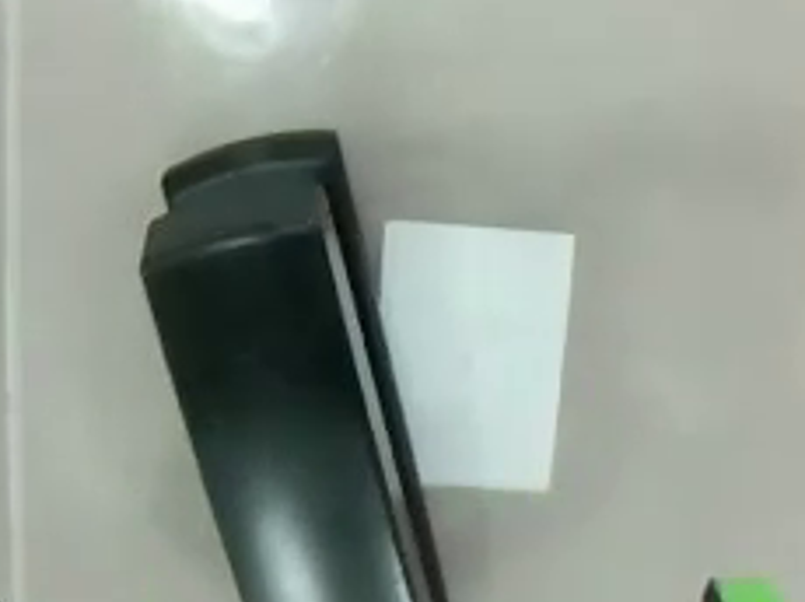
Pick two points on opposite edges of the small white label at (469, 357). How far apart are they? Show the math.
Actual span ≈ 4.9 cm
Edge pixels: (461, 483), (479, 228)
Span in the image = √((479 − 461)² + (483 − 228)²) = 256 px
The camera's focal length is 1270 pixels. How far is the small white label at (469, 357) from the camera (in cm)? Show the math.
Depth = focal length × actual span / span in the image = 1270 × 4.9 / 256 = 24.3 cm
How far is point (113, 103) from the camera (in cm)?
23.0
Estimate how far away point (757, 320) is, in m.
0.231
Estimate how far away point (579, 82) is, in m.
0.226
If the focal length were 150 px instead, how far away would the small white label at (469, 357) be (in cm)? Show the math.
Depth = focal length × actual span / span in the image = 150 × 4.9 / 256 = 2.9 cm
